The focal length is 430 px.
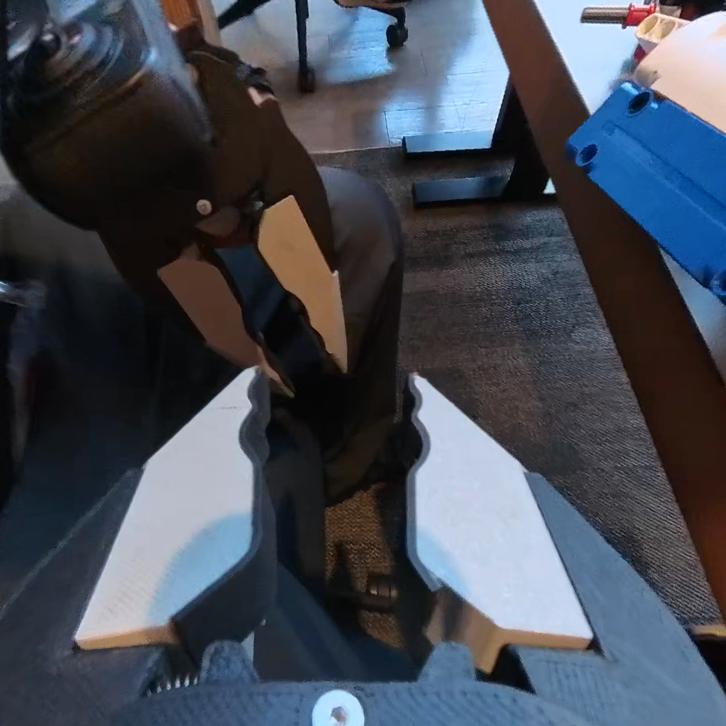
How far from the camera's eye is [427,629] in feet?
0.237

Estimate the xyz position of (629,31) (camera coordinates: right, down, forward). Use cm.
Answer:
(11.0, -13.6, 21.1)

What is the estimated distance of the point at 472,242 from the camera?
1.127 metres

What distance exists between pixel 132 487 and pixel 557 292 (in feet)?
3.540

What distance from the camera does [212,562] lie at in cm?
6.7

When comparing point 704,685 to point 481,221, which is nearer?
point 704,685

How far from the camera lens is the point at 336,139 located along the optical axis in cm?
137.4

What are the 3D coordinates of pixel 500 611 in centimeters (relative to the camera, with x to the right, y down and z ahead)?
(2.1, 3.8, 6.2)

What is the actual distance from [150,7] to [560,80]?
16.1cm

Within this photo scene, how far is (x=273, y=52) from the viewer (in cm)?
169.3

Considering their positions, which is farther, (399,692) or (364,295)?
(364,295)

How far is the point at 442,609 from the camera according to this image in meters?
0.065

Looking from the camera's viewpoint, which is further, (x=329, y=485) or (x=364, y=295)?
(x=329, y=485)

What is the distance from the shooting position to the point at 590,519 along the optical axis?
0.754m

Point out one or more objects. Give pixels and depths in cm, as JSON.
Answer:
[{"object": "lego model", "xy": [715, 205], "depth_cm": 11.5}, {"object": "table", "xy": [648, 350], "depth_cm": 14.4}]

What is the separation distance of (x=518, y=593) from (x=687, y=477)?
3.54 inches

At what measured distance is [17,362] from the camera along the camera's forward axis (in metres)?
0.208

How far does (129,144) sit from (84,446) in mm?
172
